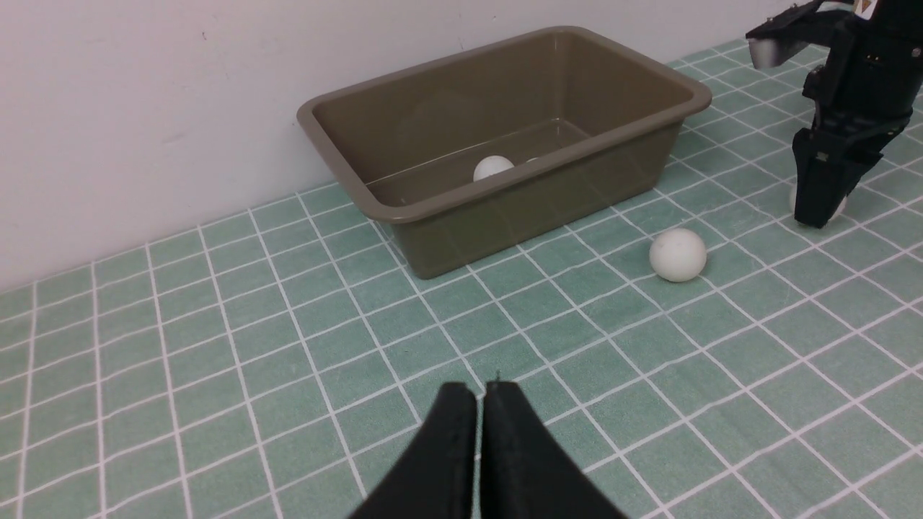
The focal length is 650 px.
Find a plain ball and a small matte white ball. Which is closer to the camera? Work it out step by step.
Plain ball: at (841, 207), depth ≈ 52.8 cm
Small matte white ball: at (678, 247), depth ≈ 47.8 cm
Depths: 47.8 < 52.8
Answer: small matte white ball
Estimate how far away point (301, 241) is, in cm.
59.4
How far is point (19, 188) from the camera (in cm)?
54.9
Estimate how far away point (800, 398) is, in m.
0.407
